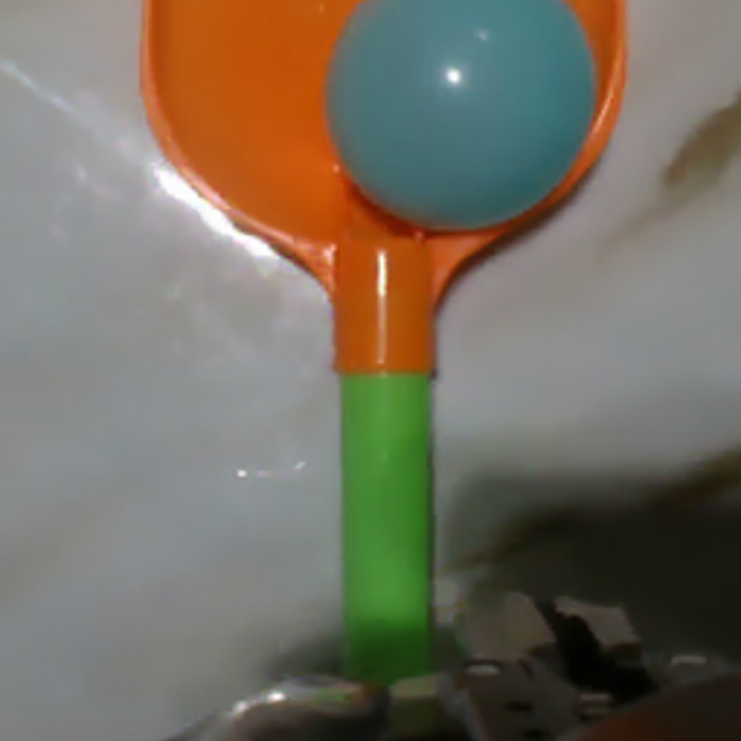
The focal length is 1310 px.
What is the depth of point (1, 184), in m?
0.305
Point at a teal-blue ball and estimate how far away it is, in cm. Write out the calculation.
Position in the image: (460, 65)
Edge pixels: (326, 92), (594, 92)
Size in the image = 594 - 326 = 268 px
Physical size ≈ 5.3 cm
Distance = focal length × physical size / size in the image = 1310 × 5.3 / 268 = 25.9 cm
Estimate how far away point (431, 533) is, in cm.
30.6
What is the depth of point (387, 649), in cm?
28.3
